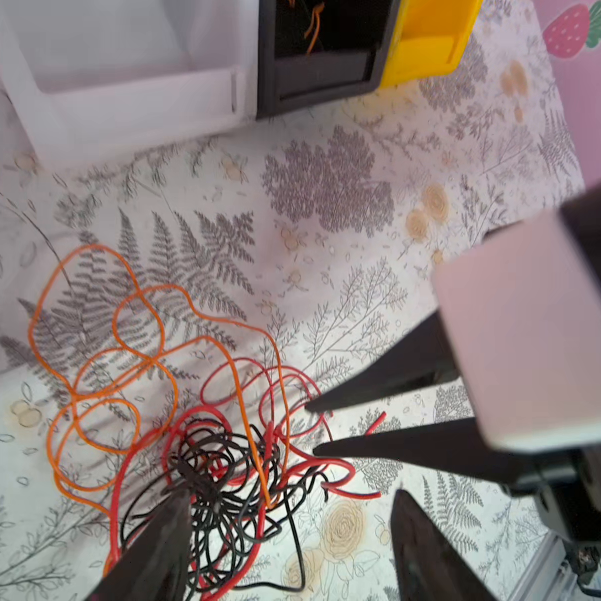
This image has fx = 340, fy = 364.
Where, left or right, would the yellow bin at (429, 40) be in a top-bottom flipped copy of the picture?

right

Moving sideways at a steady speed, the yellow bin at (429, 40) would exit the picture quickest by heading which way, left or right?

right

